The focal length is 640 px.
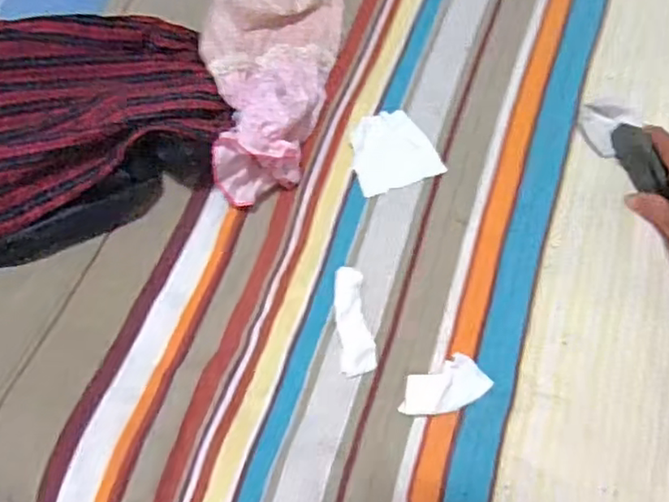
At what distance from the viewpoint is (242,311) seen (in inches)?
20.64

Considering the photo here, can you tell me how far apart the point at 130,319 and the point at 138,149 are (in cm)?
13.4

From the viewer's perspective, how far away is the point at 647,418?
48.1 cm

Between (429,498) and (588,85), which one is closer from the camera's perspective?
(429,498)

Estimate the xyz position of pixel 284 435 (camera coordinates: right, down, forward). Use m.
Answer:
(-0.037, 0.137, 0.477)

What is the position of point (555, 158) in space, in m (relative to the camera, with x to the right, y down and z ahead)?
(0.198, -0.082, 0.557)

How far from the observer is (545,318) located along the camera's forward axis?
509 millimetres

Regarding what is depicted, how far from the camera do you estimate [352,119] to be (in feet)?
1.872

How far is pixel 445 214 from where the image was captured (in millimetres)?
539

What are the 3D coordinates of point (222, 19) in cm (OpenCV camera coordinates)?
(-9.6, -19.9, 55.2)

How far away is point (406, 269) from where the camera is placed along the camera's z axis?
527 mm

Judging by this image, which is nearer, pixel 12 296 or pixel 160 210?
pixel 12 296

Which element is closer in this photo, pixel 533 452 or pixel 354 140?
pixel 533 452

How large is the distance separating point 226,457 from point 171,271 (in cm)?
16.0

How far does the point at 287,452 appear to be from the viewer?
1.543 feet

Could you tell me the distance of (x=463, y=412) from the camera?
0.480 m

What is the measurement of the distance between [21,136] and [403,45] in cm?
33.9

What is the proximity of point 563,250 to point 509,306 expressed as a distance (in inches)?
2.69

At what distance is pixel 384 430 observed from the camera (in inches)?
18.70

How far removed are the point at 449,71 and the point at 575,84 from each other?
0.119 m

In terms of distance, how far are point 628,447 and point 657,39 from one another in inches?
15.41

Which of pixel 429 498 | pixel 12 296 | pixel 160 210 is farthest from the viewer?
pixel 160 210

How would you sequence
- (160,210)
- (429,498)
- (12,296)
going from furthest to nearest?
(160,210), (12,296), (429,498)
